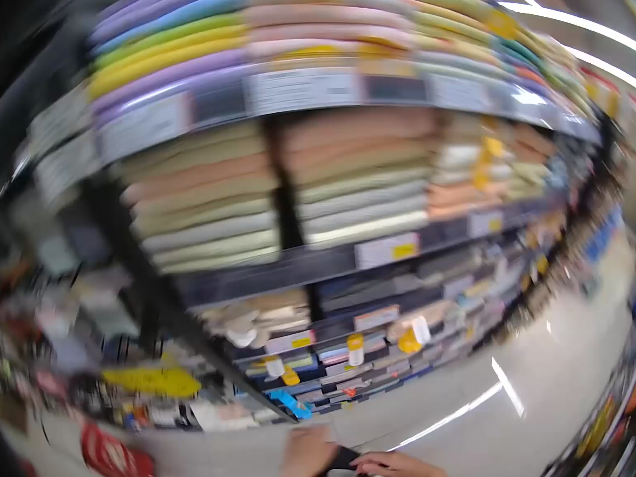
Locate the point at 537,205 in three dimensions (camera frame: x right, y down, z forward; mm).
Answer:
(571, -89, 469)

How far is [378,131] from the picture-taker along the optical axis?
0.271 meters

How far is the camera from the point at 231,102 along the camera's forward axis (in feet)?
0.585

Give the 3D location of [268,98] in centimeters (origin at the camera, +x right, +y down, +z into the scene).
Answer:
(-4.3, -11.7, 18.6)

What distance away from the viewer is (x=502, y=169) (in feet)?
1.107

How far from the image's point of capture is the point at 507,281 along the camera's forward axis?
2.216 feet

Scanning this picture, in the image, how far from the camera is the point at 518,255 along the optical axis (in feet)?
1.927

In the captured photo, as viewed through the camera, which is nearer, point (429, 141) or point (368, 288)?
point (429, 141)

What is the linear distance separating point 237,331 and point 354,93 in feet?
1.321

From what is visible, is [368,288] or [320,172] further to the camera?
[368,288]

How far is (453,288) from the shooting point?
0.533 metres

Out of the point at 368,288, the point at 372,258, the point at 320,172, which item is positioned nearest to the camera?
the point at 320,172

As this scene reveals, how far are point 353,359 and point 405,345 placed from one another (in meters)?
0.152

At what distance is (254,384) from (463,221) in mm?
618

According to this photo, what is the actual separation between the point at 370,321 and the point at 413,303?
0.338ft

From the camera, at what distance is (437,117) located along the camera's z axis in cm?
27.1

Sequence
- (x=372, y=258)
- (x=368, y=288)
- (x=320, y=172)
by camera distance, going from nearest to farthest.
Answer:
(x=320, y=172) < (x=372, y=258) < (x=368, y=288)

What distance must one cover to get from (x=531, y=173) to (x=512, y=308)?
0.864 m

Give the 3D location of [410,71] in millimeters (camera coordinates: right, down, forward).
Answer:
(92, -173, 205)

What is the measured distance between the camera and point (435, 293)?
1.681 ft

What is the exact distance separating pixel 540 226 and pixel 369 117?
2.212 ft

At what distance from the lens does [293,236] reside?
328 millimetres
